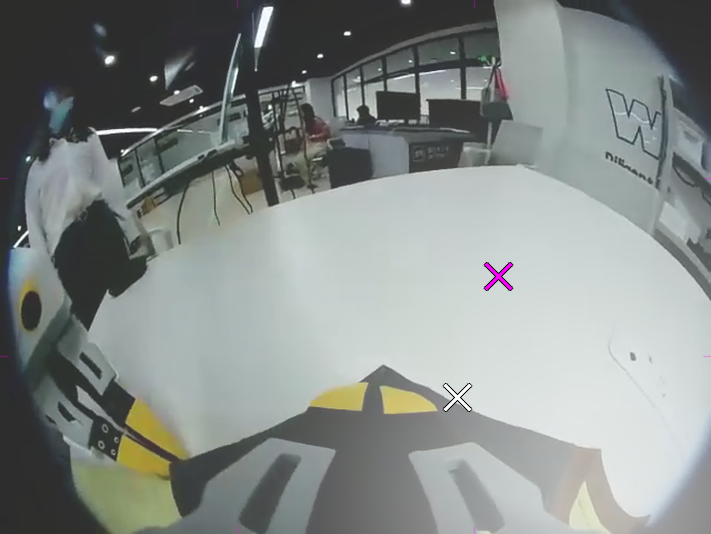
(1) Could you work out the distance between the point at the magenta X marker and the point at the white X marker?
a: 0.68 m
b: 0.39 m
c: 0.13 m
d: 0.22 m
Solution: c
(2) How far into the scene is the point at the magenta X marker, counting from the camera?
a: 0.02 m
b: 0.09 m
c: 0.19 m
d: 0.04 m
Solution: c
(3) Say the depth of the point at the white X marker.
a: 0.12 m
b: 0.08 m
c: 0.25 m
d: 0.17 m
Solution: a
